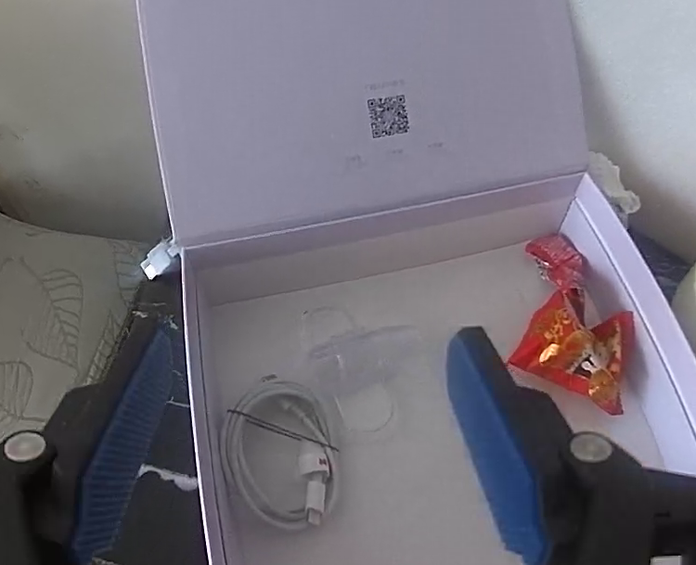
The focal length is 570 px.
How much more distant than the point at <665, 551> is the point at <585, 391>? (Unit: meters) By about 0.202 meters.
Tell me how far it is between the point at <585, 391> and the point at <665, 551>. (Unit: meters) approx 0.216 meters
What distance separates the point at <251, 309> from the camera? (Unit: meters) Roughly 0.315 meters from the viewpoint.
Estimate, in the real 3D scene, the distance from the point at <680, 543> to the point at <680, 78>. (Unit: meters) approx 0.273 meters
